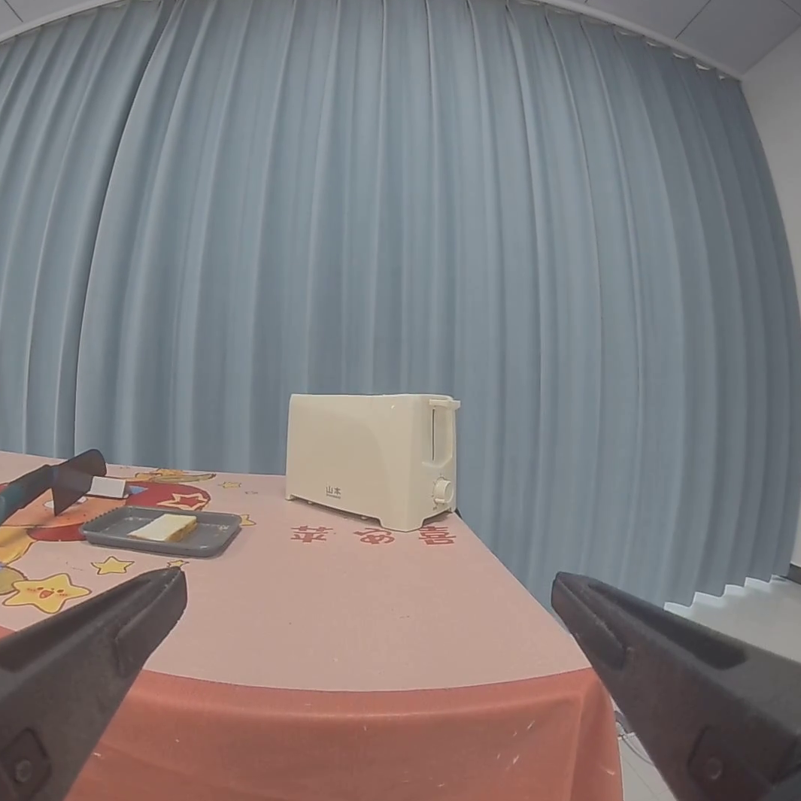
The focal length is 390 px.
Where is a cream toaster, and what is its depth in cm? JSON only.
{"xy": [380, 455], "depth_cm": 46.3}
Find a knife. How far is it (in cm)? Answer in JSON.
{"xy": [68, 479], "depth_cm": 41.6}
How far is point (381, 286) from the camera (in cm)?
126.8
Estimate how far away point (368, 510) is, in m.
0.47
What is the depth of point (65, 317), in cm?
118.1
